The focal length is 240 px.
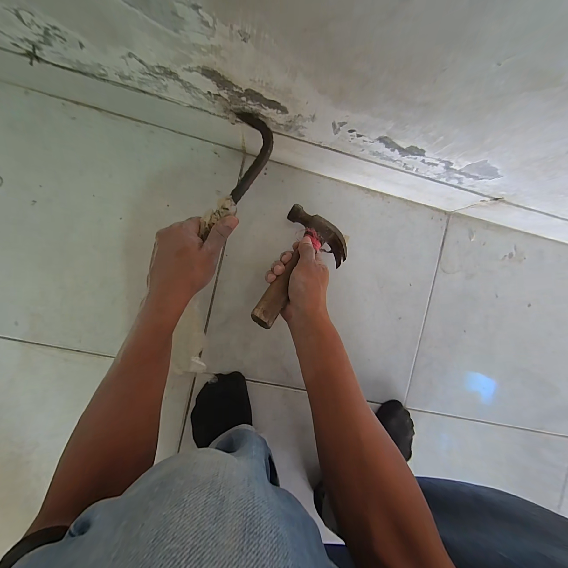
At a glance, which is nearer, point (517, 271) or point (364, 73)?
point (364, 73)

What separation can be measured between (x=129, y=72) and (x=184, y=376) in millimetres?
441

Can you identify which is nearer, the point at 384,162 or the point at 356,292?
the point at 384,162

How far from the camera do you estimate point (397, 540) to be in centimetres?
21.1

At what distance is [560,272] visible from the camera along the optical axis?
0.52m

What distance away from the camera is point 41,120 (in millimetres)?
390

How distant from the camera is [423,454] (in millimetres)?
474

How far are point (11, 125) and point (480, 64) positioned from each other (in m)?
0.62

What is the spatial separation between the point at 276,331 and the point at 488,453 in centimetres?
50.6

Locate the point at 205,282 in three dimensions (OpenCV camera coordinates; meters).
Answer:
(-0.097, -0.002, 0.303)

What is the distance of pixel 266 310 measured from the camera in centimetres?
30.8

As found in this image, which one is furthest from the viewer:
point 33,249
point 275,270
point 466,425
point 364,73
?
point 466,425

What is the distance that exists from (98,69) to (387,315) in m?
0.56

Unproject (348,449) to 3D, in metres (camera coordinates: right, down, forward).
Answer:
(0.067, 0.173, 0.255)

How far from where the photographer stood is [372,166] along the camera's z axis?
0.37m

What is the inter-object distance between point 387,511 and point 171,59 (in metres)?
0.49

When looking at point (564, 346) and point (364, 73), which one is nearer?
point (364, 73)

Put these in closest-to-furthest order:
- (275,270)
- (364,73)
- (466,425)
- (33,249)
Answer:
(364,73)
(275,270)
(33,249)
(466,425)

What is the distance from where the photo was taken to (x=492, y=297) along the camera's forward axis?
49.6 centimetres

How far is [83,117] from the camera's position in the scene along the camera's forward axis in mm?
395

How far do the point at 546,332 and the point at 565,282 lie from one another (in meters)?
0.12

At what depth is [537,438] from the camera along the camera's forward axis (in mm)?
521

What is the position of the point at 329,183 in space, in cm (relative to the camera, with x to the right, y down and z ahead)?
(8.3, -18.5, 44.8)
